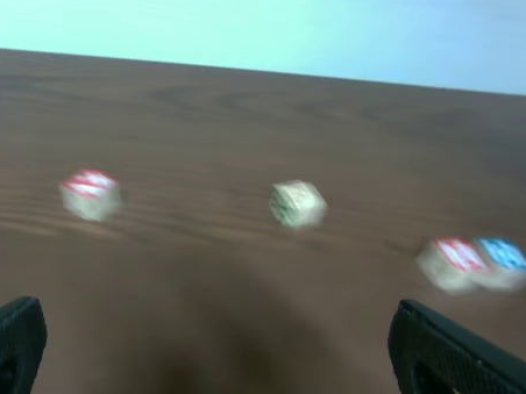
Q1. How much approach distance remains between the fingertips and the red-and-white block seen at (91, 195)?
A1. The red-and-white block seen at (91, 195): 217 millimetres.

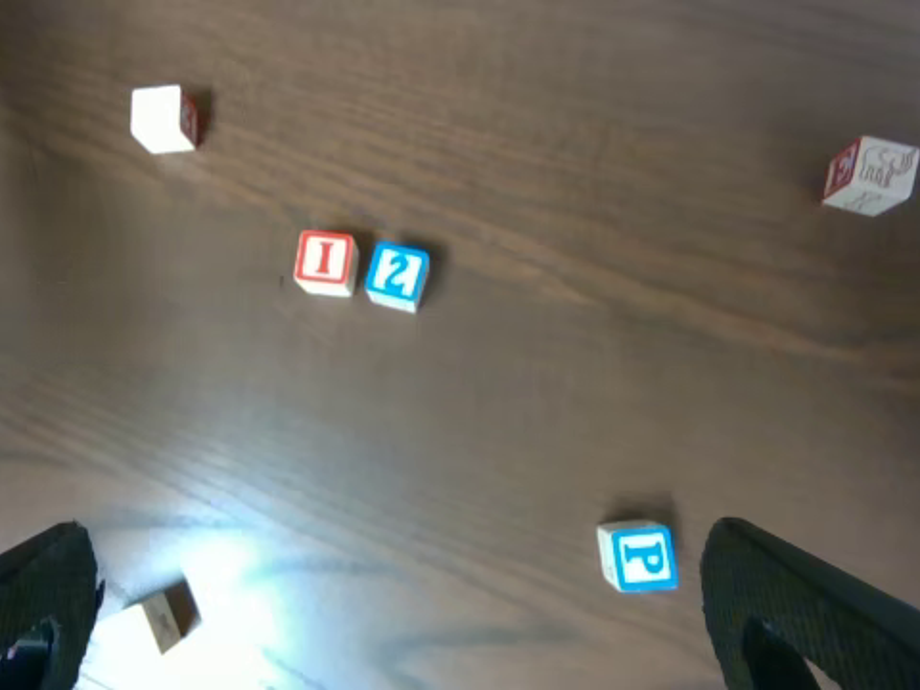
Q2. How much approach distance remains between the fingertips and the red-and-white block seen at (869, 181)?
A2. The red-and-white block seen at (869, 181): 271 millimetres.

